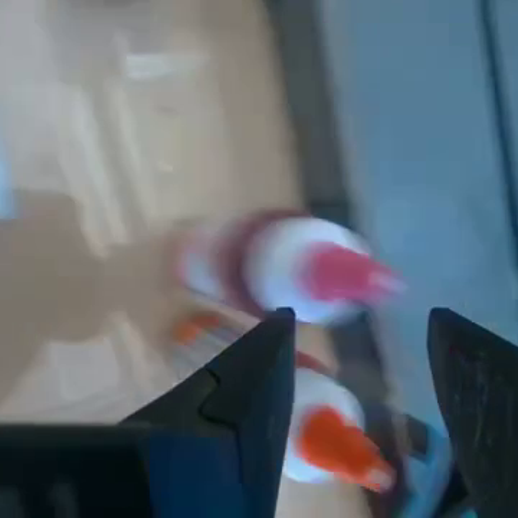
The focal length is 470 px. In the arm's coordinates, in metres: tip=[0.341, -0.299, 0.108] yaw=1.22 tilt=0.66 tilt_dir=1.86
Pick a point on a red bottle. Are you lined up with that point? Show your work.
Red bottle: at (284, 269)
Going straight down, the gripper lands at: (195, 306)
Error right in the picture ≈ 0.004 m
Error up in the picture ≈ 0.016 m
Picture right, in the arm's axes = (cos(yaw), sin(yaw)) = (cos(1.22), sin(1.22)) = (0.344, 0.939)
Picture up, in the arm's axes = (-sin(yaw), cos(yaw)) = (-0.939, 0.344)
Move = error right × picture right + error up × picture up = 0.004 × (0.344, 0.939) + 0.016 × (-0.939, 0.344) = (-0.014, 0.009) m
Target = tip + move = (0.341, -0.299) + (-0.014, 0.009) = (0.327, -0.290) m
Length of the move = √((-0.014)² + 0.009²) = 0.017 m
Lined up (within 0.02 m)? 0.017 < 0.02, so yes
